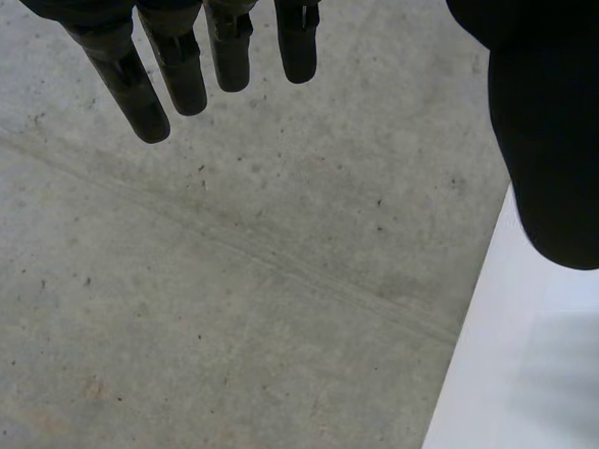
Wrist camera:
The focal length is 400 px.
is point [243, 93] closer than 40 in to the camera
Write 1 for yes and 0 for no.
1
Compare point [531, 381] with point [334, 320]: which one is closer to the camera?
Point [531, 381]
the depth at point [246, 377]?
Approximately 20.3 in
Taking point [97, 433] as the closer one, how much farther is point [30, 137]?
Approximately 4.1 in
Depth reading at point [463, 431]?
Approximately 15.8 in
